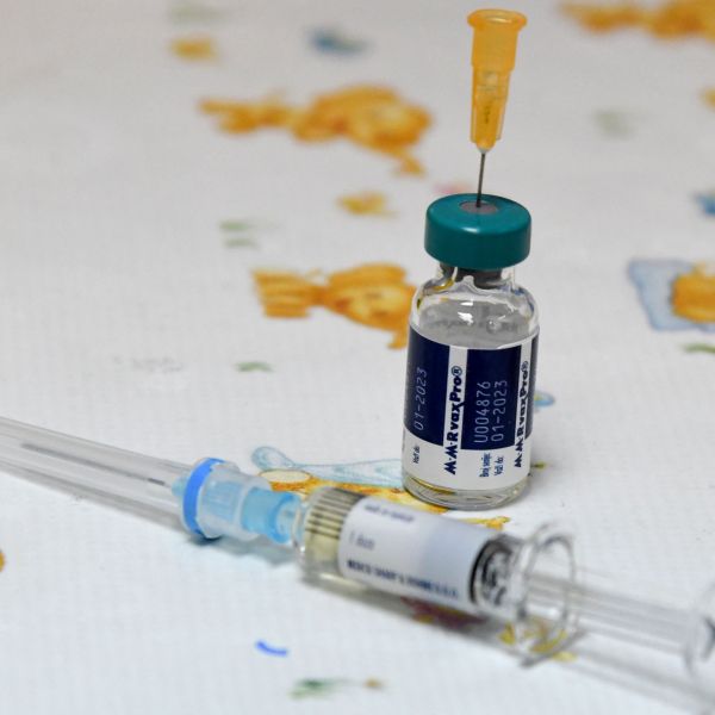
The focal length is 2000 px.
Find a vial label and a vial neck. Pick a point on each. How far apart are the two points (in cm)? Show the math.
Vial label: at (468, 414), depth ~ 24.7 cm
Vial neck: at (478, 277), depth ~ 25.1 cm
Difference across the image ~ 1.7 cm
Depth difference = 25.1 - 24.7 = 0.4 cm
Total distance = sqrt(difference across the image**2 + depth difference**2) = sqrt(1.7**2 + 0.4**2) = 1.7 cm
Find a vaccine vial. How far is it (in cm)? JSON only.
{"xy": [471, 359], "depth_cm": 24.5}
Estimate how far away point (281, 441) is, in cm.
27.2
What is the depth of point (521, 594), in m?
0.226
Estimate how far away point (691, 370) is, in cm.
29.3
